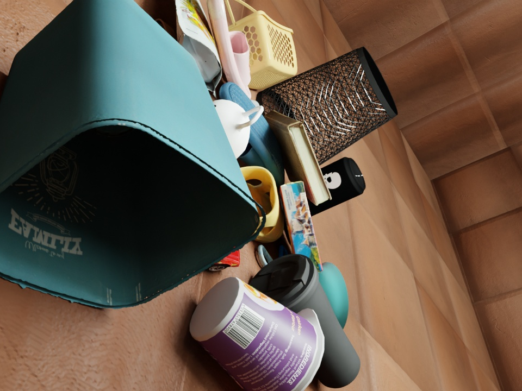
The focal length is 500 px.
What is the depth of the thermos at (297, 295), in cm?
74.1
